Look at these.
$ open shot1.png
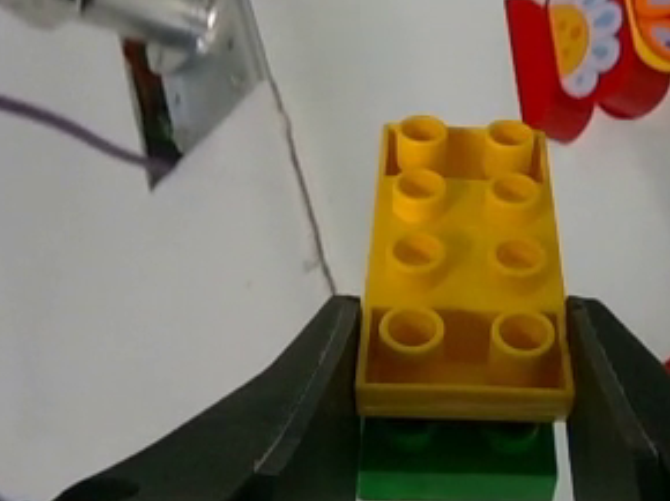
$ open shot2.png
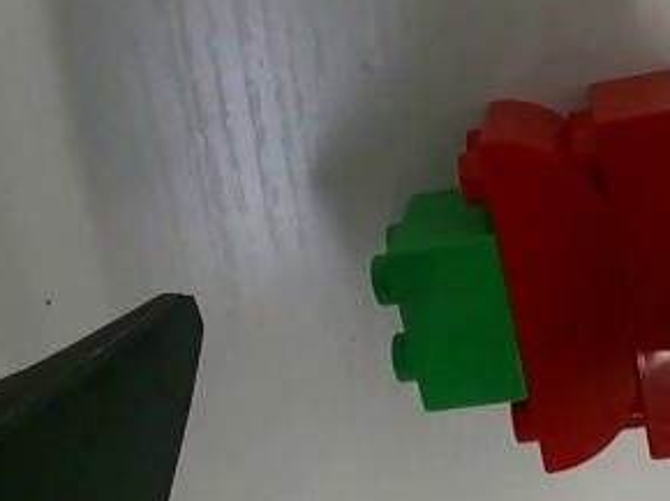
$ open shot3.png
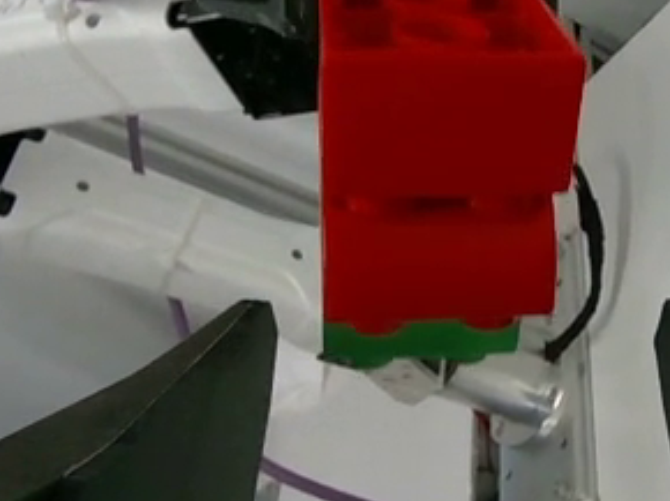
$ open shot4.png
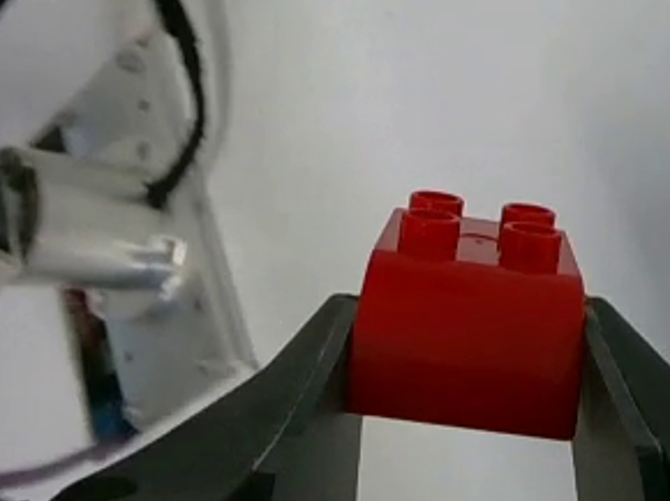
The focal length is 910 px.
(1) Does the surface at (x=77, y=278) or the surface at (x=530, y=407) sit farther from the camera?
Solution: The surface at (x=77, y=278).
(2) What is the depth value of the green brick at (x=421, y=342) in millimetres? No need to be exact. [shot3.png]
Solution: 138 mm.
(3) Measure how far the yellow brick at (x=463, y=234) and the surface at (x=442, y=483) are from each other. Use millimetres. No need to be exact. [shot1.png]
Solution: 40 mm.
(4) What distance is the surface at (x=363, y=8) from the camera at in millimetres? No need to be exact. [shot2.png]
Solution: 170 mm.
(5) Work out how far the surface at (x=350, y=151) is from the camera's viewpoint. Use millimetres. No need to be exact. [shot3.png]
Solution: 109 mm.
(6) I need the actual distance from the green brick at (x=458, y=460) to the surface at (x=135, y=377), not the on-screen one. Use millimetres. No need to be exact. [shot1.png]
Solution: 503 mm.
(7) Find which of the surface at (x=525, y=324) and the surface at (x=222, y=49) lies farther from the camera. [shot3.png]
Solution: The surface at (x=525, y=324).
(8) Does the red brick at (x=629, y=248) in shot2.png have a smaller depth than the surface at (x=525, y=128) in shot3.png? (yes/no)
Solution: No.
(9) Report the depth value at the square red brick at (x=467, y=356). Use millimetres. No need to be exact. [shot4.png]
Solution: 127 mm.
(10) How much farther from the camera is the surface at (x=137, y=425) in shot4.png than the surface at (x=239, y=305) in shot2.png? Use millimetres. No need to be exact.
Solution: 291 mm.
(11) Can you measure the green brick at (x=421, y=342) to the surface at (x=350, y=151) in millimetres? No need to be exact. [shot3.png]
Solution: 40 mm.
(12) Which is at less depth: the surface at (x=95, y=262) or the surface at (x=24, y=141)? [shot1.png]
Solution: The surface at (x=95, y=262).
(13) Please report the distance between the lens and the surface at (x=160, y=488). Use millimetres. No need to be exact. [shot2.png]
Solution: 140 mm.
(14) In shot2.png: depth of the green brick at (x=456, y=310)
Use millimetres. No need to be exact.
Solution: 156 mm.
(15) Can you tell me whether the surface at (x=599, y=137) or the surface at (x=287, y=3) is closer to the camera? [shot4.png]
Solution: The surface at (x=599, y=137).
